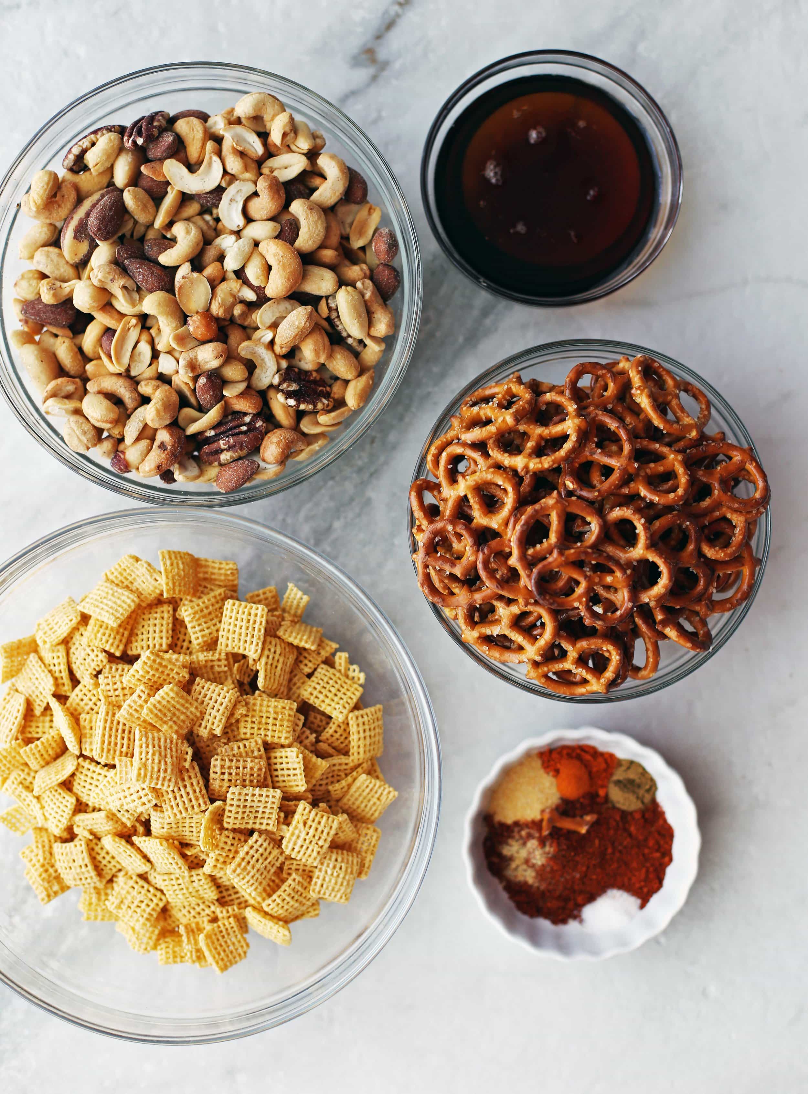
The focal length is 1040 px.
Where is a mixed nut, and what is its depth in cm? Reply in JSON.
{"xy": [203, 292], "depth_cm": 41.4}
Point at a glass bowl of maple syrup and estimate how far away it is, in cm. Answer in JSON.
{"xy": [552, 177], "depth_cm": 44.6}
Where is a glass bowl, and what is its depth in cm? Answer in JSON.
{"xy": [555, 374], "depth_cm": 46.5}
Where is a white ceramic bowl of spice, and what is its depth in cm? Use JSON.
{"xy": [542, 801], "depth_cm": 48.5}
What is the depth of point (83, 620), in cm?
45.0
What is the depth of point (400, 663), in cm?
48.3
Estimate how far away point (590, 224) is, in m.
0.45
